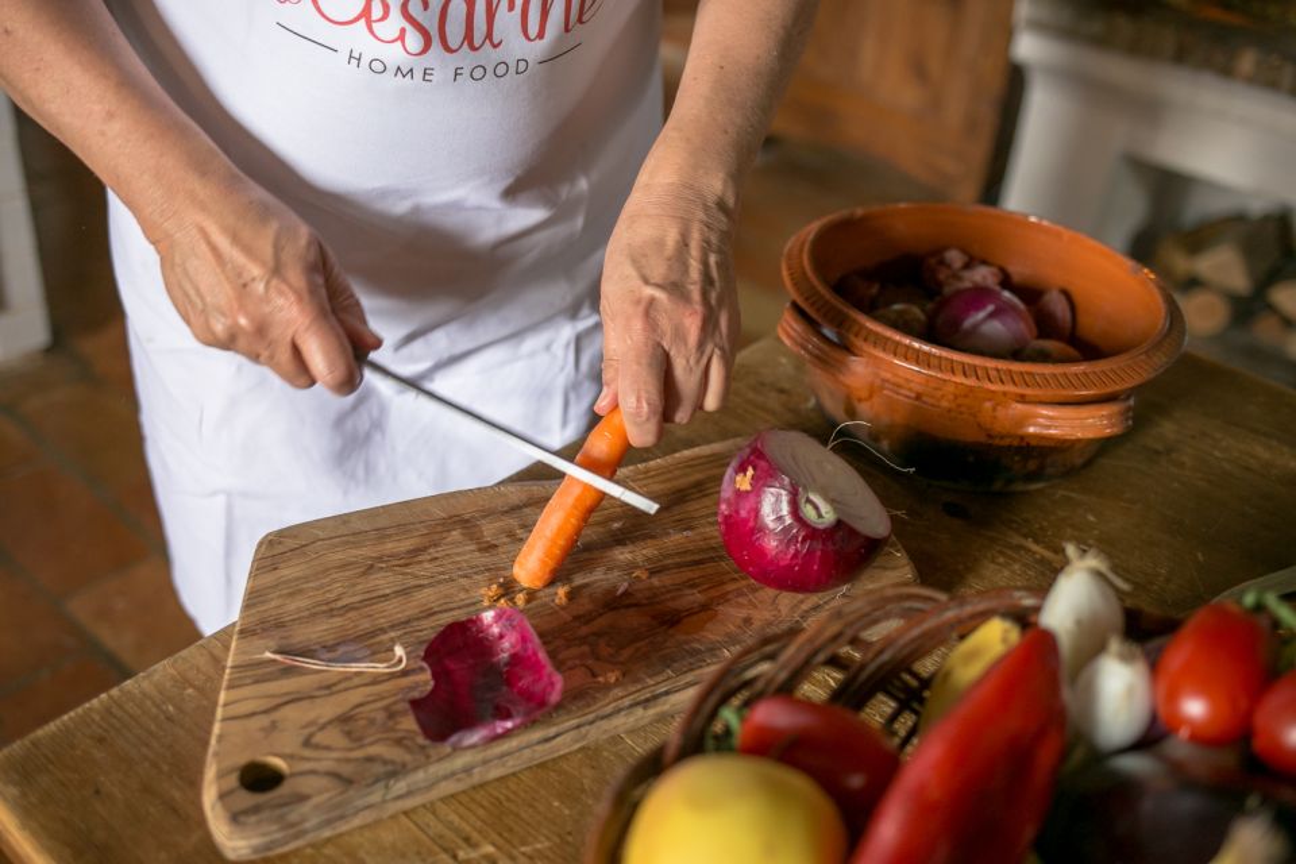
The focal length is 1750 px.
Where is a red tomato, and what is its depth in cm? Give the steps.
Position in the image: (824, 749)
Opposite edges: (751, 708), (886, 787)
Size in the image = sqrt((886 - 751)^2 + (787 - 708)^2) = 156 px
True size ≈ 7.2 cm
Depth = focal length * true size / size in the image = 1750 * 7.2 / 156 = 80.8 cm
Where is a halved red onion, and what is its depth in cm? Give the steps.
Position in the image: (798, 515)
Opposite edges: (729, 466), (867, 562)
Size in the image = sqrt((867 - 729)^2 + (562 - 466)^2) = 168 px
True size ≈ 9.9 cm
Depth = focal length * true size / size in the image = 1750 * 9.9 / 168 = 103.1 cm
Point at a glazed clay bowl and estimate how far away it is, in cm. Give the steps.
Position in the image: (961, 386)
Opposite edges: (783, 317), (1156, 374)
Size in the image = sqrt((1156 - 783)^2 + (374 - 317)^2) = 377 px
True size ≈ 24.5 cm
Depth = focal length * true size / size in the image = 1750 * 24.5 / 377 = 113.7 cm
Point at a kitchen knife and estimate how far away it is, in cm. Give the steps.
Position in the image: (524, 443)
Opposite edges: (365, 362), (656, 510)
Size in the image = sqrt((656 - 365)^2 + (510 - 362)^2) = 326 px
True size ≈ 19.7 cm
Depth = focal length * true size / size in the image = 1750 * 19.7 / 326 = 105.8 cm
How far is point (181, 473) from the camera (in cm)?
129.6
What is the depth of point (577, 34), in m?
1.17
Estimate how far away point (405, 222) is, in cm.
120.5
